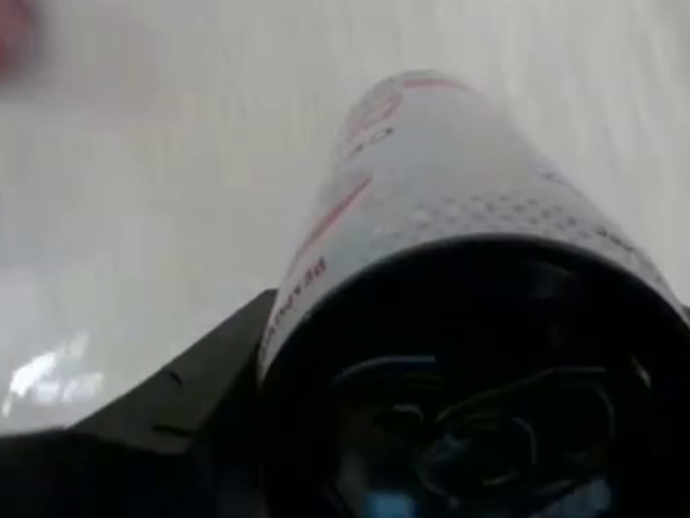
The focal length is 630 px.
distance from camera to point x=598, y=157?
It's 24.8 centimeters away.
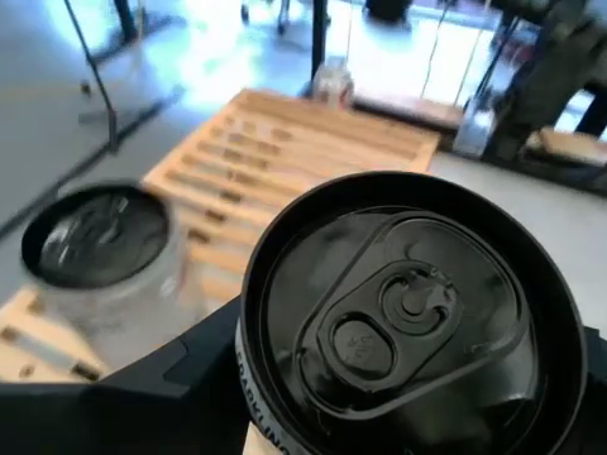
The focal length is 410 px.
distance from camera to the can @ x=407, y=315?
It's 7.5 centimeters away.
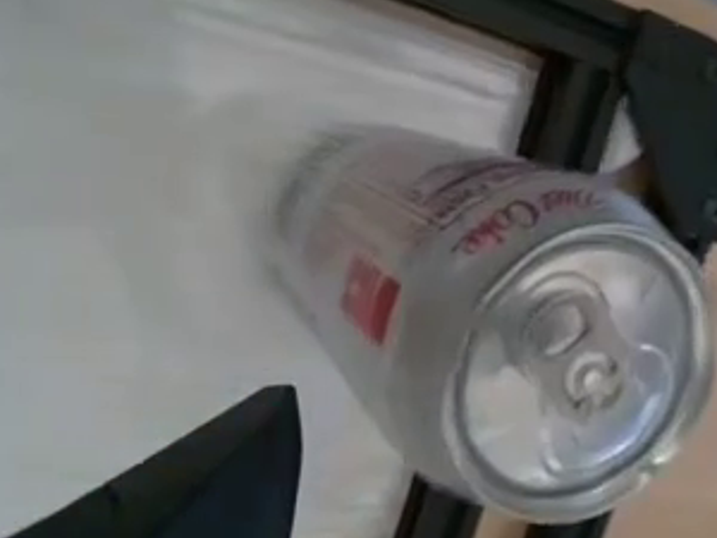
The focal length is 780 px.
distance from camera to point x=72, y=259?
It's 22.6 centimeters away.
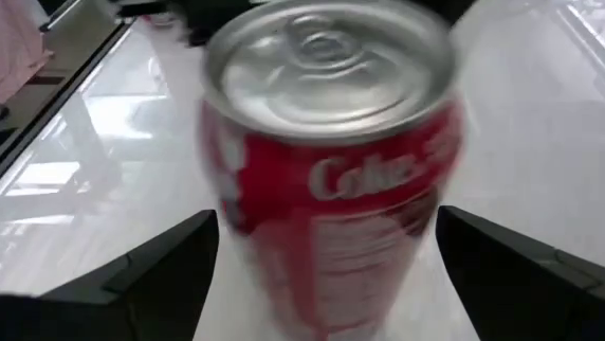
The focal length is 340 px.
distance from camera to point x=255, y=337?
It's 15.4 centimeters away.
